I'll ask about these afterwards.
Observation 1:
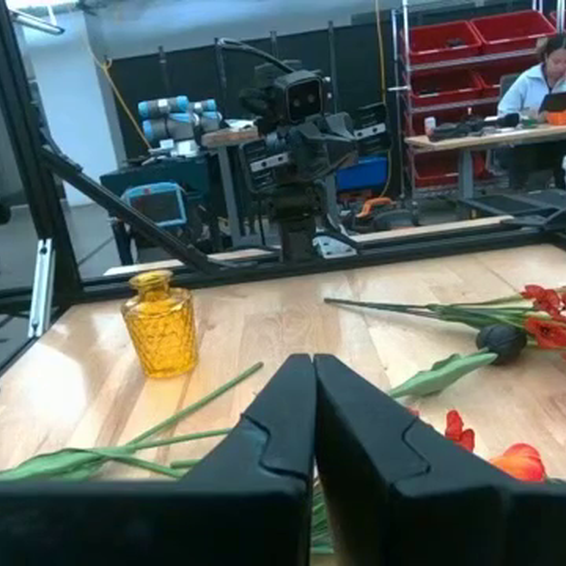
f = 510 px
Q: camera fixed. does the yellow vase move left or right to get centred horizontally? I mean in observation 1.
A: Right
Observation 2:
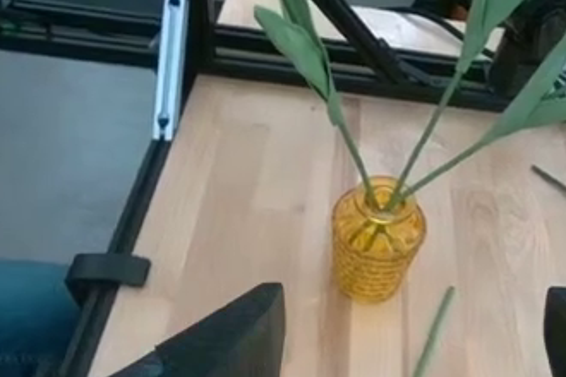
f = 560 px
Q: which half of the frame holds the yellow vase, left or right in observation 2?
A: Right
